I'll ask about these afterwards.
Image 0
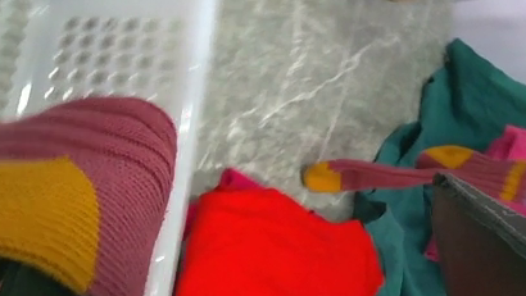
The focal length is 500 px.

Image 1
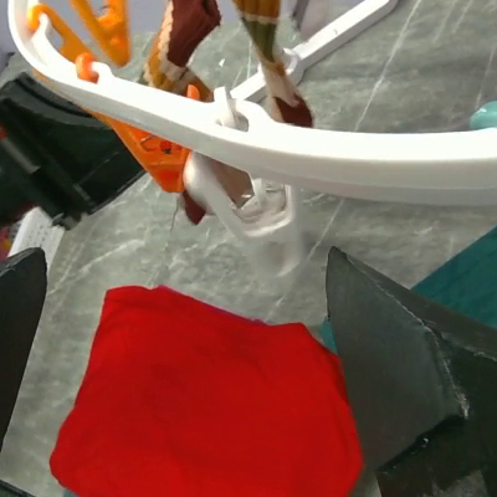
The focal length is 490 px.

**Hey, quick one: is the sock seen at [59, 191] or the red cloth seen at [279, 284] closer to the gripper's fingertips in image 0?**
the sock

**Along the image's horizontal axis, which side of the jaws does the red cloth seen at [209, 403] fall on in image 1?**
right

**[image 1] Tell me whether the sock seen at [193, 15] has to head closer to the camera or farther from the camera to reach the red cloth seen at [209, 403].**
farther

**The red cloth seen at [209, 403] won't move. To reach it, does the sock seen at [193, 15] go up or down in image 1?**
down

